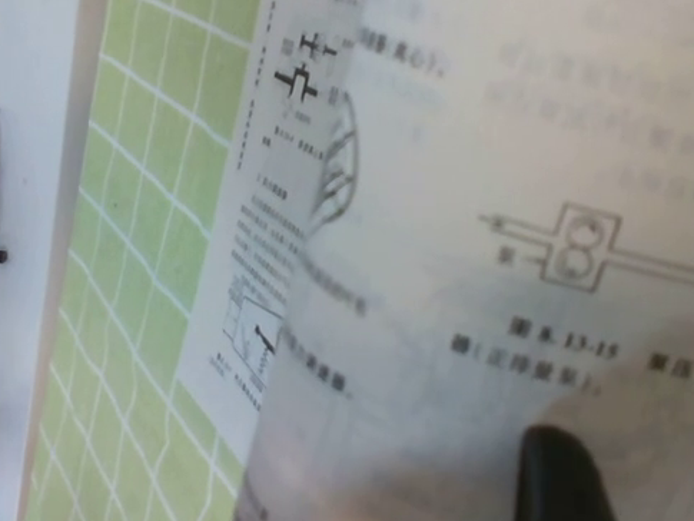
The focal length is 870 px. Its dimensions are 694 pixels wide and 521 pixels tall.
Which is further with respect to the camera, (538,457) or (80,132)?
(80,132)

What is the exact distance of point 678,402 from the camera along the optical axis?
12.1 cm

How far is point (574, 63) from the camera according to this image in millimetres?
118

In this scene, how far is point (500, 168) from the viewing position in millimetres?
123

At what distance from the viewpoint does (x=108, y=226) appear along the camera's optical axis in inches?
17.32

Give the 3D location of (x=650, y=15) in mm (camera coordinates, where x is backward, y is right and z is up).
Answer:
(-115, 40, 32)

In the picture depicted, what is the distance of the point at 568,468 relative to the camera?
10.2cm

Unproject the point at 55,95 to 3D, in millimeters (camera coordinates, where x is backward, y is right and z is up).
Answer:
(-543, -182, 103)

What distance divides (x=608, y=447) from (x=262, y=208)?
184 mm

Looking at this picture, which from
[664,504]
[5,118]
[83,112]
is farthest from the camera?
[5,118]

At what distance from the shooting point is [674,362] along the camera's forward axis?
0.12m

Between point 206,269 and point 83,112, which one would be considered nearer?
point 206,269

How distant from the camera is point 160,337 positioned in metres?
0.38

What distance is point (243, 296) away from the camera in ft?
0.99

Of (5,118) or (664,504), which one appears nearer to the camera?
(664,504)

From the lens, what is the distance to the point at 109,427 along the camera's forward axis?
42.7 cm

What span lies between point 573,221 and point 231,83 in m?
0.23

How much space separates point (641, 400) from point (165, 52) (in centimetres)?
31.2

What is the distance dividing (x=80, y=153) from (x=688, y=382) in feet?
1.46

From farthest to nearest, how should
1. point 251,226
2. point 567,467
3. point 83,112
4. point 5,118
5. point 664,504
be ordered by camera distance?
1. point 5,118
2. point 83,112
3. point 251,226
4. point 664,504
5. point 567,467

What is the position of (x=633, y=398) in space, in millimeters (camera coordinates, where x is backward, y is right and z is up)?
(-122, 40, -19)

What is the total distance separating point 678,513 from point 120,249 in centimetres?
34.0

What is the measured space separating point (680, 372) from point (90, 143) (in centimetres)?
39.9
